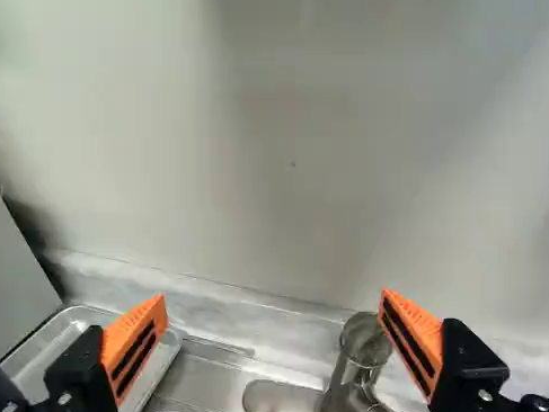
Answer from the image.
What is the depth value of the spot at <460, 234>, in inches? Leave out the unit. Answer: 11.5
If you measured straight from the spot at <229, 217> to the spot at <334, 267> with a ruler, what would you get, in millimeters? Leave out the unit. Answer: 153
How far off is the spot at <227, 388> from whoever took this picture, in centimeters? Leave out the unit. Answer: 35.7
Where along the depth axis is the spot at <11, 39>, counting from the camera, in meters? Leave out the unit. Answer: 0.321
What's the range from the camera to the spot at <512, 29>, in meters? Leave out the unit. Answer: 0.215
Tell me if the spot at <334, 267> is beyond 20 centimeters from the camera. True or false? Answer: true
